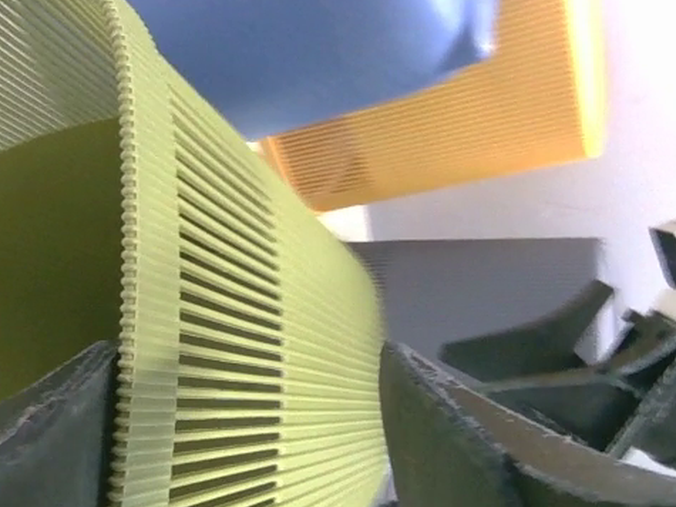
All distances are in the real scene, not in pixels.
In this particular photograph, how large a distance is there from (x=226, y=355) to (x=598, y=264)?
1.735ft

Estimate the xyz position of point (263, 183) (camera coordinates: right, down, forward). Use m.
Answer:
(-0.021, -0.019, 0.174)

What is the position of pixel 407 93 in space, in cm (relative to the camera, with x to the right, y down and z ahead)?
(4.3, -10.3, 41.9)

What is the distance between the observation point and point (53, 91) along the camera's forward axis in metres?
0.19

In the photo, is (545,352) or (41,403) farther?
(545,352)

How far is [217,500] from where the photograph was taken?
0.14 m

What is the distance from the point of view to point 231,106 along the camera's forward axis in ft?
1.42

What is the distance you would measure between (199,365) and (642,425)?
283 millimetres

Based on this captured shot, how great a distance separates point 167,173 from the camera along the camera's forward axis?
0.409ft

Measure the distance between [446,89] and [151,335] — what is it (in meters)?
0.49

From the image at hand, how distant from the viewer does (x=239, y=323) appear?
15.2cm

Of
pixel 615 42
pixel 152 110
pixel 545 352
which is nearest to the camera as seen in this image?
pixel 152 110

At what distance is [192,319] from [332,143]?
51.7 centimetres

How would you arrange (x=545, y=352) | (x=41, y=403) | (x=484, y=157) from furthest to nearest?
(x=484, y=157) > (x=545, y=352) > (x=41, y=403)

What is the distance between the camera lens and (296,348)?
18.2 cm

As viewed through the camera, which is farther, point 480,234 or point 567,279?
point 480,234

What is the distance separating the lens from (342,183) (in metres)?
0.66

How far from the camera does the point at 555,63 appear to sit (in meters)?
0.53

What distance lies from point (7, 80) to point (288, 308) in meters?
0.12

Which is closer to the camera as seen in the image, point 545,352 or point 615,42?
point 545,352

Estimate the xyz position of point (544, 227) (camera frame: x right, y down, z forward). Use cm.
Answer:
(25.9, -3.2, 83.8)

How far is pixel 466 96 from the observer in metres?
0.56
